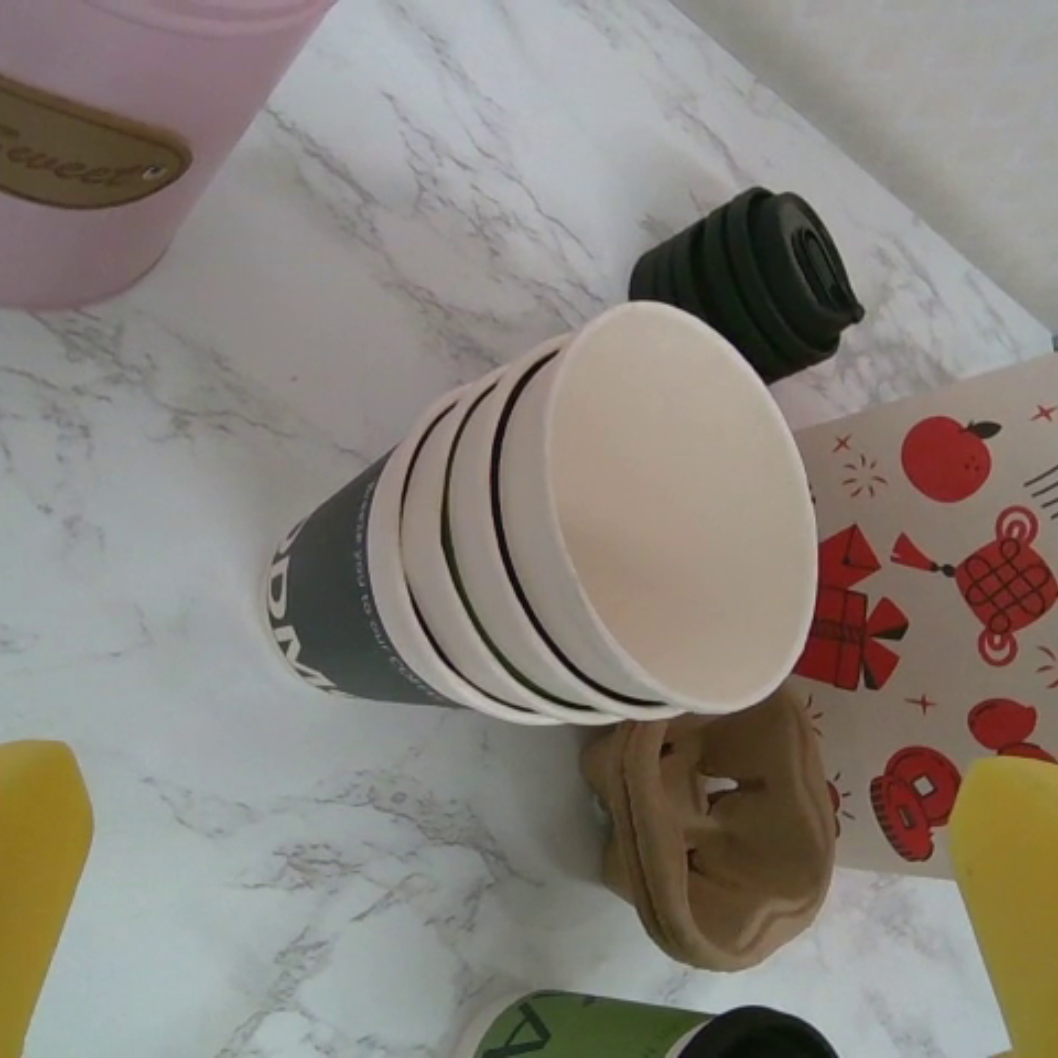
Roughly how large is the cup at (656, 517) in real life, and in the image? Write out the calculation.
Real span ≈ 8.5 cm
Edges: (554, 353), (767, 695)
Span in the image = √((767 - 554)² + (695 - 353)²) = 403 px
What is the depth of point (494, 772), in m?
0.327
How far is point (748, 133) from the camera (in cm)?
54.1
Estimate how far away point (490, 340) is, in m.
0.372
